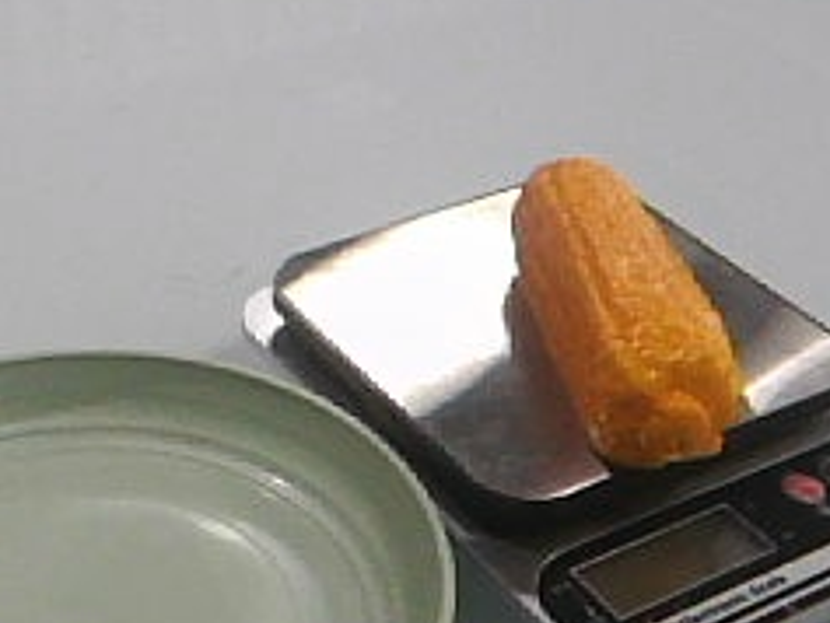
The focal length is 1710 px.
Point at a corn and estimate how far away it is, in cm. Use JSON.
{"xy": [632, 330], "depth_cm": 44.7}
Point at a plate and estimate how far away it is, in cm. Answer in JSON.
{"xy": [1, 551], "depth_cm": 47.5}
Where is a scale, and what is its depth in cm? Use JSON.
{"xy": [663, 575], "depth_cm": 44.9}
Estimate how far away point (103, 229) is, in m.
0.63
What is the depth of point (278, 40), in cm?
76.0
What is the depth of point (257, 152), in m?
0.68
